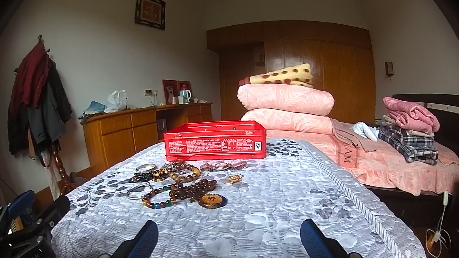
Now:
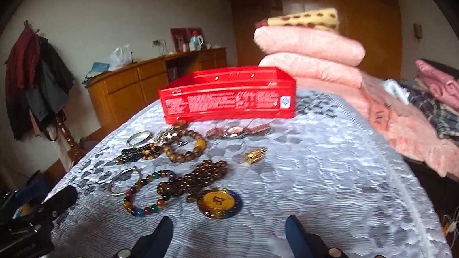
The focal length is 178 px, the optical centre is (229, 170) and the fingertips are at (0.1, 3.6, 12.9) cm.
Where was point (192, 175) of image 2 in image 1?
[193, 186]
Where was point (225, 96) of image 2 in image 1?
[213, 142]
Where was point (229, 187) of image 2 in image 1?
[218, 193]
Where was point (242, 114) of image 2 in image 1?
[226, 155]
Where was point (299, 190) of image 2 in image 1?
[265, 195]
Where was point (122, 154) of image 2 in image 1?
[134, 176]
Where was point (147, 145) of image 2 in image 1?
[156, 171]
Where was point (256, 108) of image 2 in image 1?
[237, 151]
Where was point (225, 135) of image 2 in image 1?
[214, 168]
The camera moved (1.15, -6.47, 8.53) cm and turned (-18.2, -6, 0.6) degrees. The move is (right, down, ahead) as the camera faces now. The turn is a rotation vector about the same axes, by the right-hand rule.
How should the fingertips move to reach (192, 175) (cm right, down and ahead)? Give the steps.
Same point in image 1: (193, 186)
Lens distortion: small
Without the rotation = (193, 186) rotated by (18.2, 6, -0.6) degrees = (212, 129)
Parallax in y = 129 − 175 = -46 px
Pixels from centre = 129 − 170 = -41 px
Depth = (focal length × move down − pixels from centre × move ahead) ÷ parallax = (178 × (-6.47) − (-41) × 8.53) ÷ (-46) = (-1151.66 − (-349.73)) ÷ (-46) = -801.93 ÷ (-46) = 17.4 cm
Right of the camera = (x − centre x) × depth ÷ focal length = (192 − 229) × 17.4 ÷ 178 = -3.6 cm
Down from the camera = (y − centre y) × depth ÷ focal length = (175 − 170) × 17.4 ÷ 178 = 0.5 cm
From the fingertips = (right, down, depth) − fingertips = (-3.6, 0.5, 17.4) − (0.1, 3.6, 12.9) = (-3.7, -3.1, 4.5) cm
Would closing now pinch that exact spot? no
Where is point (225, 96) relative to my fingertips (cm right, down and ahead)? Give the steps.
Same point in image 1: (213, 142)
Lens distortion: too large to triangulate
Depth by eye ≈ 28.0 cm
Right of the camera ≈ -0.7 cm
Down from the camera ≈ -12.4 cm
From the fingertips = (right, down, depth) − fingertips = (-0.7, -12.4, 28.0) − (0.1, 3.6, 12.9) = (-0.8, -16.0, 15.1) cm
Would closing now pinch that exact spot? no
